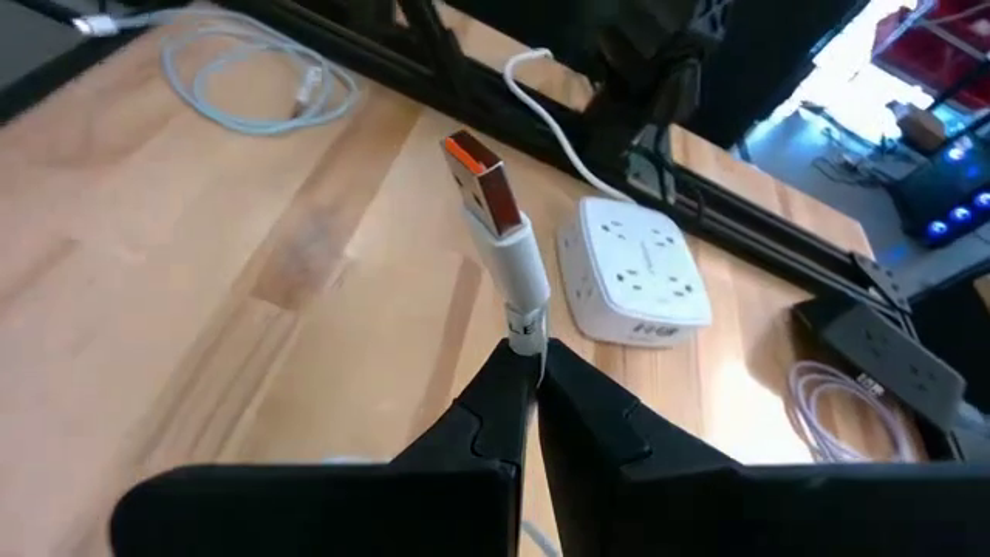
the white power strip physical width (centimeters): 10.8
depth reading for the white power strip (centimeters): 35.8
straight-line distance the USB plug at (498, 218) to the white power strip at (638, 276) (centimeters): 29.0
